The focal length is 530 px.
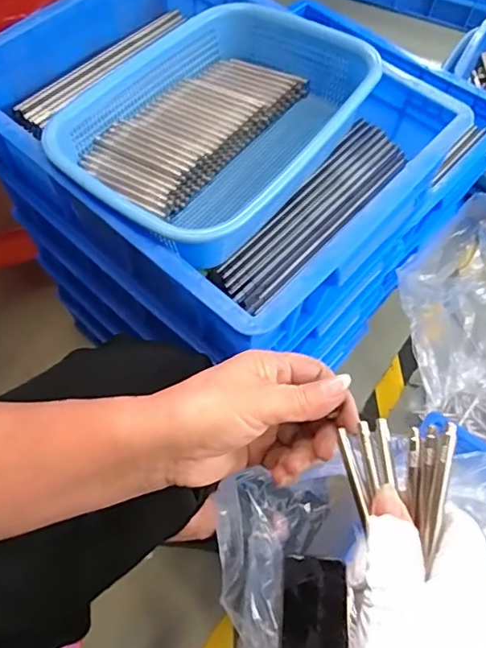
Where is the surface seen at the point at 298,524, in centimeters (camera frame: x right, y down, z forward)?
(7.2, 26.5, 74.5)

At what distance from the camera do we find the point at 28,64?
52.8 cm

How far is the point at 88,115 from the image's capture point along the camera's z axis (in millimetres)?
461

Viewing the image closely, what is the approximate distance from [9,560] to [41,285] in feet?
2.213

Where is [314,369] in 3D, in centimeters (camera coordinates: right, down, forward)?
(4.4, 2.8, 34.8)

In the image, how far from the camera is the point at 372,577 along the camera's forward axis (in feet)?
0.905

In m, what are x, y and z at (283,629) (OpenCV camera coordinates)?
(0.044, 0.344, 0.641)

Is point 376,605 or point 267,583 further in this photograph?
point 267,583

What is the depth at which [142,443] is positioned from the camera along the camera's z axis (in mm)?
308

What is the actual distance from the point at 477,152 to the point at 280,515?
566 millimetres

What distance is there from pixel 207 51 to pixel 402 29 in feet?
3.509

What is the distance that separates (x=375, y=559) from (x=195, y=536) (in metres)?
0.464

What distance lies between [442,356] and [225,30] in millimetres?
587

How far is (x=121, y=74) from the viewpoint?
47.6cm

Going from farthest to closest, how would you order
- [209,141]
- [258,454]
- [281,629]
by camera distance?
[281,629], [209,141], [258,454]

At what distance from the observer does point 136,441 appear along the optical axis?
30.8 cm

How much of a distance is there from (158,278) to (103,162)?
0.116 meters

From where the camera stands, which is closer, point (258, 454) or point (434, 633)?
point (434, 633)

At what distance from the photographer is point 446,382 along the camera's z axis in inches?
33.68

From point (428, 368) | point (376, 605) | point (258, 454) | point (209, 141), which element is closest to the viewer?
point (376, 605)

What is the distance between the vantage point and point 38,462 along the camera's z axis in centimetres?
30.9

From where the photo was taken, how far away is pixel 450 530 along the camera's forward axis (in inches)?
11.37

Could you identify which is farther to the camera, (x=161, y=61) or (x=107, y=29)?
(x=107, y=29)
